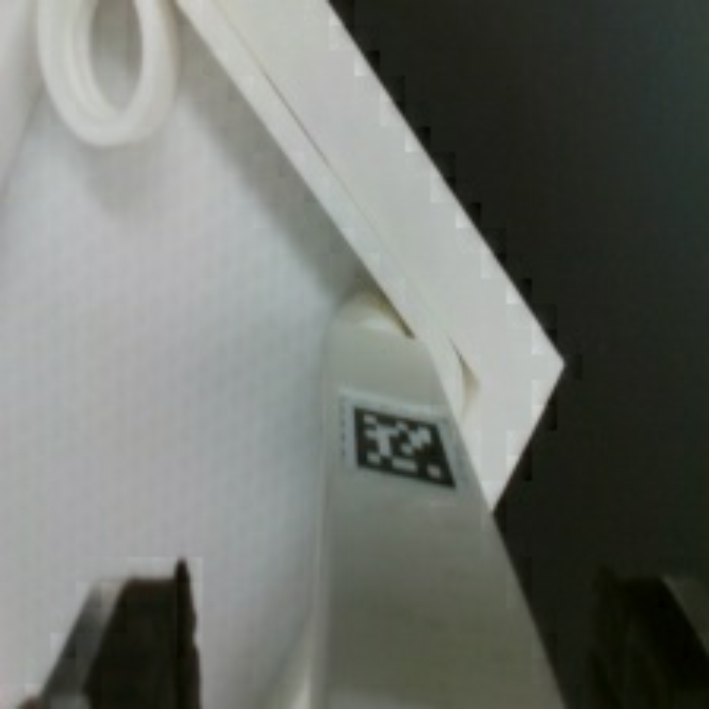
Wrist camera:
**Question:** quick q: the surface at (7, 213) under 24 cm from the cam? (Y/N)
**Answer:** Y

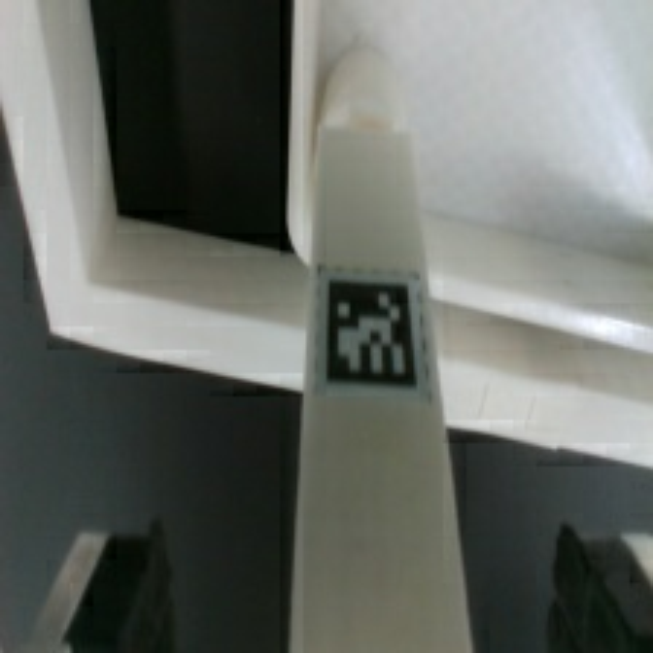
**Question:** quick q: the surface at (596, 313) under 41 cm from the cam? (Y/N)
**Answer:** Y

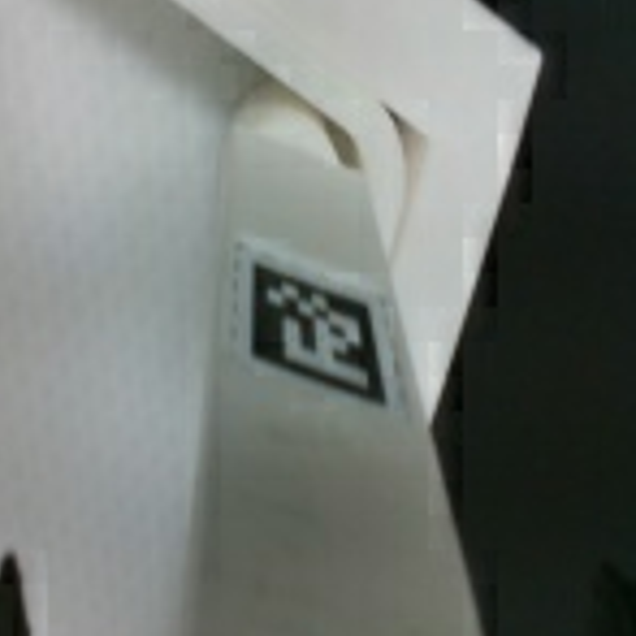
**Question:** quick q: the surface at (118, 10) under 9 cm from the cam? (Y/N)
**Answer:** N

